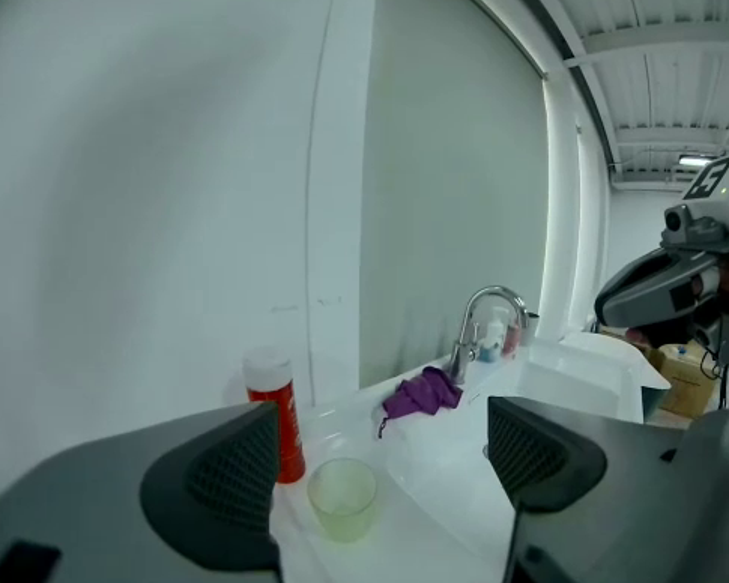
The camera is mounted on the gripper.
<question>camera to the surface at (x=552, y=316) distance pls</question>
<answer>Maybe 132.0 centimeters.</answer>
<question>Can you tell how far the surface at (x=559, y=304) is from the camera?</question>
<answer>About 127.5 centimeters from the camera.</answer>
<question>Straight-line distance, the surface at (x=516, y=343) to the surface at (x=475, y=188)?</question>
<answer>I'd say 61.0 centimeters.</answer>
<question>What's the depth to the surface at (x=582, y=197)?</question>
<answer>It's about 165.6 centimeters away.</answer>
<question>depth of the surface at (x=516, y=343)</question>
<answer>The depth is 65.4 centimeters.</answer>
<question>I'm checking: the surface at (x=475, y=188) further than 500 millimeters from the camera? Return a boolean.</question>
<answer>True</answer>
